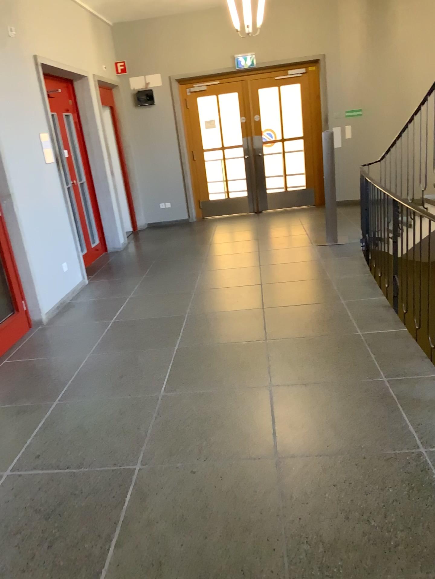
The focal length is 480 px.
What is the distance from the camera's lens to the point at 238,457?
7.84ft

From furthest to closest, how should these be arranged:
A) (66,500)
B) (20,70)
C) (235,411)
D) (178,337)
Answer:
(20,70), (178,337), (235,411), (66,500)

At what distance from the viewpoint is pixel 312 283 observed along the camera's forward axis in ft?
15.5

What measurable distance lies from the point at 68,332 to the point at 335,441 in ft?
8.82

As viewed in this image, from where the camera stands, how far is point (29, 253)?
4359mm

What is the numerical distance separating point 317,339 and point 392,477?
1.48 meters

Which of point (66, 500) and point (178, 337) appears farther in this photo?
point (178, 337)

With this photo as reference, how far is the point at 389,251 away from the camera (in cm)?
382

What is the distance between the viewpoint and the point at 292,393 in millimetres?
2881

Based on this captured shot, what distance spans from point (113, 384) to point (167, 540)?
56.5 inches

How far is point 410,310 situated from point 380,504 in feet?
5.81

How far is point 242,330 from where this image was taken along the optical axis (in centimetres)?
385

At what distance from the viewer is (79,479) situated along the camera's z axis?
236 cm

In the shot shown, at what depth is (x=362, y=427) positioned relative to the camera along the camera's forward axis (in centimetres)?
249

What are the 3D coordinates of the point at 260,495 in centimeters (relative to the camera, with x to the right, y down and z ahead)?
(19, 94, 212)

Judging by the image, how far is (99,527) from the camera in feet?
6.74

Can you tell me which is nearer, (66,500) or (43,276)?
(66,500)

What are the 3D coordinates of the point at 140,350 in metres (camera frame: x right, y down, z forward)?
(-0.58, 0.52, 3.70)

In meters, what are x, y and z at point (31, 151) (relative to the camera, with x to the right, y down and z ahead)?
(-1.77, -1.26, 4.62)

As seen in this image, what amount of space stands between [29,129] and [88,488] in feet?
11.7

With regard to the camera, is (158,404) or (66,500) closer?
(66,500)

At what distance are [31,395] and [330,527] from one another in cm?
215

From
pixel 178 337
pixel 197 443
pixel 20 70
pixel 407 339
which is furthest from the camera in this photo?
pixel 20 70
